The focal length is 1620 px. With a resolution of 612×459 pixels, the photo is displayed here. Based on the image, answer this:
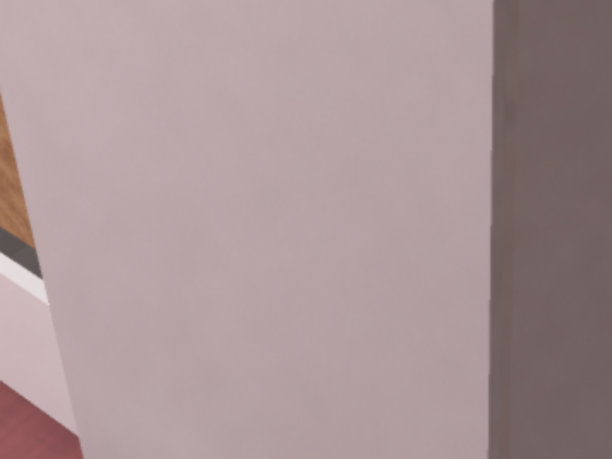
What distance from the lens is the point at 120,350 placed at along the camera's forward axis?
58.6cm

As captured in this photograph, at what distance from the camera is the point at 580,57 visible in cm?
39.0

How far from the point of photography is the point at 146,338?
566 mm

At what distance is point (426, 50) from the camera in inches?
14.98

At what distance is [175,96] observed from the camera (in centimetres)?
46.8

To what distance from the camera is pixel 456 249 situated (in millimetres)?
414

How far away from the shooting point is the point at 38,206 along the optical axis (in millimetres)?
570

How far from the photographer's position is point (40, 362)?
689 mm
